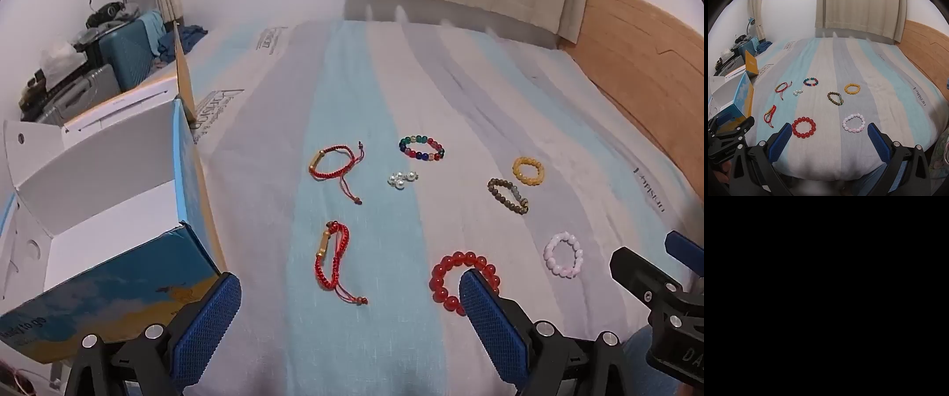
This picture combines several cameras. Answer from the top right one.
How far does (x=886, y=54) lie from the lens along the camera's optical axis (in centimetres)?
81.7

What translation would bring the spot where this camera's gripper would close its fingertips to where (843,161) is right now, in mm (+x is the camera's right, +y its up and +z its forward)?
(32, -129, 72)

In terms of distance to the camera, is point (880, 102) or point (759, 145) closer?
point (759, 145)

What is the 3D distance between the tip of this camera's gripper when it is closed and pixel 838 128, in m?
0.152

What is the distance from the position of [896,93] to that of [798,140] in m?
0.474

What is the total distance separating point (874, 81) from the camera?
0.440m

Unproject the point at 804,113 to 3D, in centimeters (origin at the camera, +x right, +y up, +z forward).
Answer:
(-8.8, -5.1, 30.0)

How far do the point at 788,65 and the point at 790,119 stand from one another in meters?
0.430

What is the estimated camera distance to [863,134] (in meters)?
0.255

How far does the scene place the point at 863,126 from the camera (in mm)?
269

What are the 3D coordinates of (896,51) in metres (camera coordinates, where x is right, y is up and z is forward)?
(0.879, 0.635, 0.897)

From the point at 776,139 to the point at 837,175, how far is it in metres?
0.201

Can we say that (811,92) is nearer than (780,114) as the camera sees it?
No

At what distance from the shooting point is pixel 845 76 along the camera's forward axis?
1.511 ft

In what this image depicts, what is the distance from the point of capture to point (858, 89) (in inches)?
15.26

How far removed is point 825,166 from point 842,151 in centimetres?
6.3

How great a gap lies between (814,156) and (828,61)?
1.814ft

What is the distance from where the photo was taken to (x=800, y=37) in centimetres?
105.2

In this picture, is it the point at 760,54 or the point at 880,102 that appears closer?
the point at 880,102

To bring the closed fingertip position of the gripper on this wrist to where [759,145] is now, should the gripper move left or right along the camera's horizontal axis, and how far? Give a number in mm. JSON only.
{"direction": "left", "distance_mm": 65}

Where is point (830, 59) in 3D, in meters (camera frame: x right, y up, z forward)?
(-0.005, 0.276, 0.620)

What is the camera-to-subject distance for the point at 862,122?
28.1 cm

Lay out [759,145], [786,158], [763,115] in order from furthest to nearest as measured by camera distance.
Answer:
[763,115], [786,158], [759,145]

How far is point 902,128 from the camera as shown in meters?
0.254

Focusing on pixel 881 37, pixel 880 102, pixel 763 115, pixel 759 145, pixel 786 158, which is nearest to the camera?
pixel 759 145

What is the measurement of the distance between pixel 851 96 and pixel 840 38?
1.023 m

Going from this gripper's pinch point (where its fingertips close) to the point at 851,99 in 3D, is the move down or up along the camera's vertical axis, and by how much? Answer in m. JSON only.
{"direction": "up", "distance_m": 0.033}
